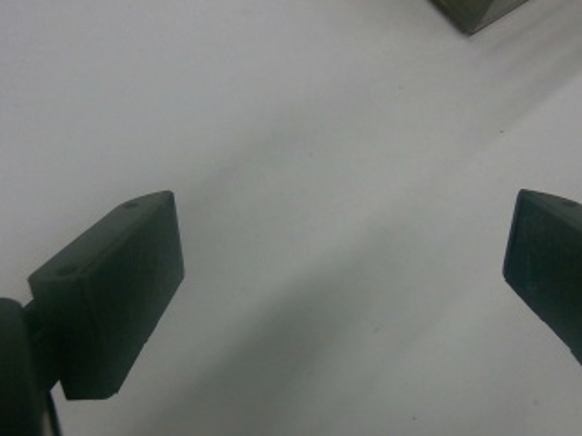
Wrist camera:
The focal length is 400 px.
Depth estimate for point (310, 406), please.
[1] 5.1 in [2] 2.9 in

[1] 5.1 in

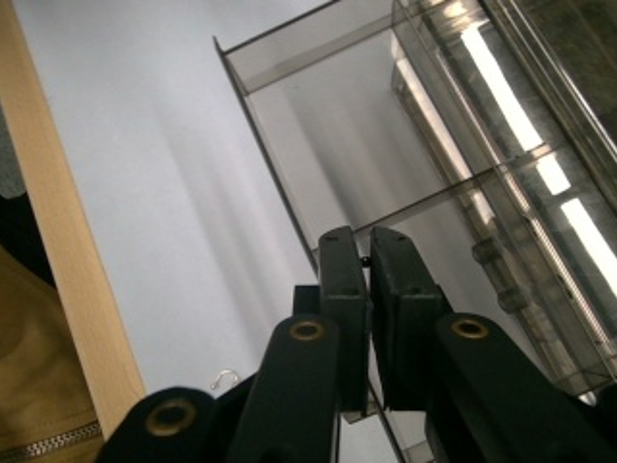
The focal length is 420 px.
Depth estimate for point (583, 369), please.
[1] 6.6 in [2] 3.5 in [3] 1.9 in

[1] 6.6 in

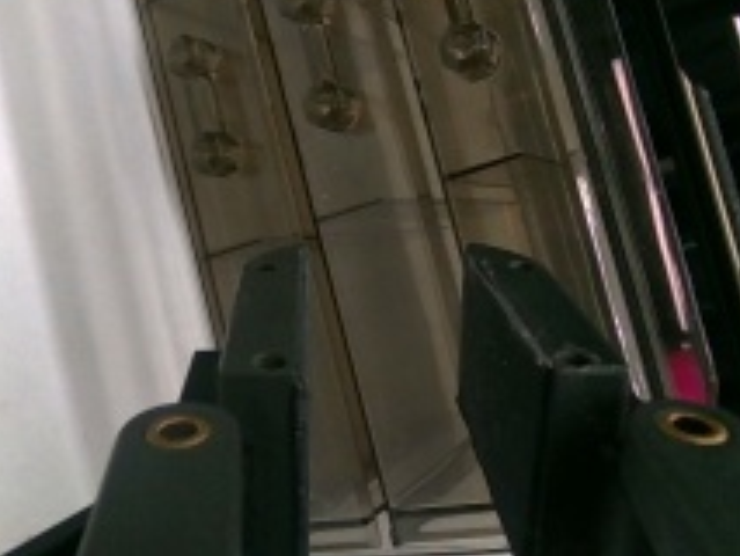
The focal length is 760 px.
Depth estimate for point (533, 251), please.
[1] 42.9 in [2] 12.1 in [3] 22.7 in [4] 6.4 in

[4] 6.4 in

